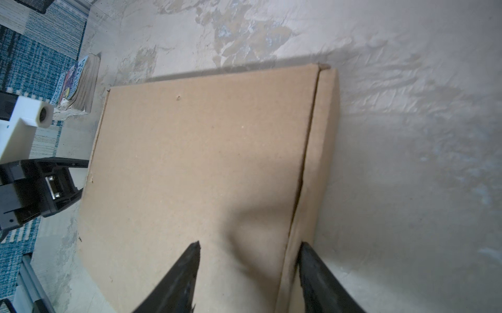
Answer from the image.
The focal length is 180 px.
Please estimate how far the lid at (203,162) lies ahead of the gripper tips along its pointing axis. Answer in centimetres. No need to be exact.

5 centimetres.

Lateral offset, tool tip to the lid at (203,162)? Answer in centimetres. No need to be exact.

3 centimetres to the left.

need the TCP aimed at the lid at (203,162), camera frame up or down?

Up.

